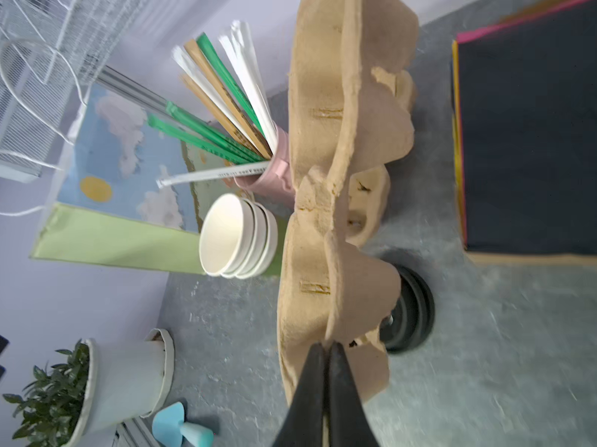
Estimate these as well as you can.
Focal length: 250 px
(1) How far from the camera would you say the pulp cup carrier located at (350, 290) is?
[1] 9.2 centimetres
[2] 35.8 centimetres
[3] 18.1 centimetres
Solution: 1
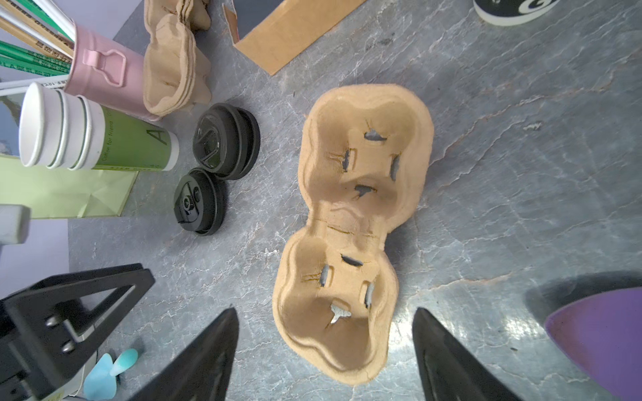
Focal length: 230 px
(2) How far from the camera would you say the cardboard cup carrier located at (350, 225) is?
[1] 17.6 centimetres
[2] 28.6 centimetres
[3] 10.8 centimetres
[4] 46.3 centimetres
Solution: 1
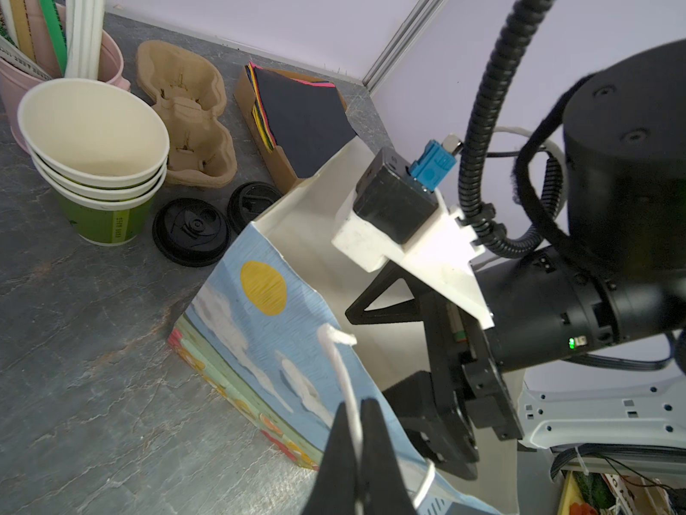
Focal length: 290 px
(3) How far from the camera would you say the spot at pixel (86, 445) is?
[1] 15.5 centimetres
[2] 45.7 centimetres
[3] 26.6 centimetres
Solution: 3
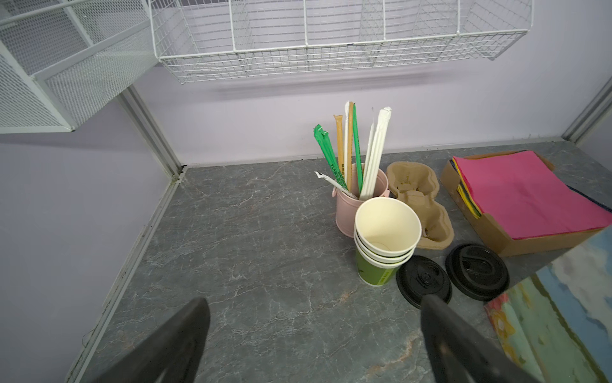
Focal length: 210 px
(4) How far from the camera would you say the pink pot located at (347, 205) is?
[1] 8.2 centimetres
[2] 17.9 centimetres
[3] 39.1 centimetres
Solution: 3
